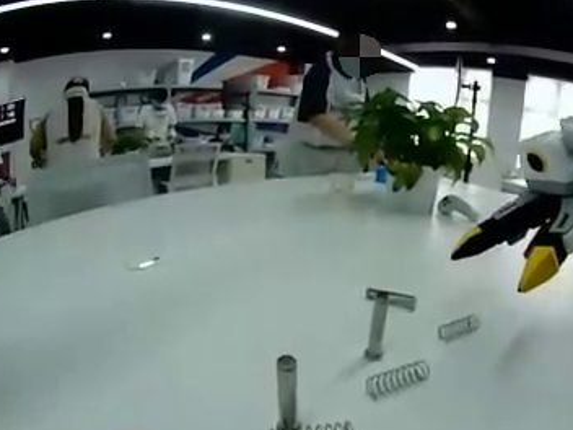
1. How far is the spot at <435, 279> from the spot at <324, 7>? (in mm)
5174 millimeters
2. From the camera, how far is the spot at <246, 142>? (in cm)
403.9 centimeters
